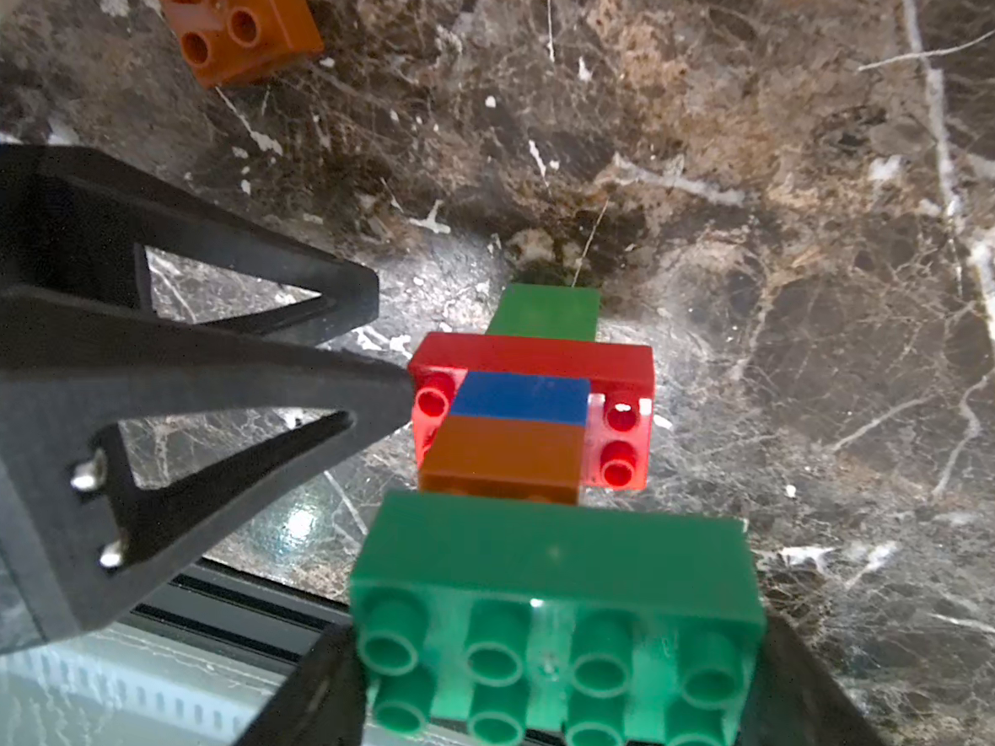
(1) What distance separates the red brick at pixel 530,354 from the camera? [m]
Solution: It's about 0.149 m away.
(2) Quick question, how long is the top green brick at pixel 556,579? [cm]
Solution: Roughly 6.3 cm.
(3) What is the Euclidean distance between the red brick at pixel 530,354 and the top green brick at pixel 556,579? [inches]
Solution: Estimated: 2.7 in.
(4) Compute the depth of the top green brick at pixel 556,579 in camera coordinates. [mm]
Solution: It's 88 mm away.
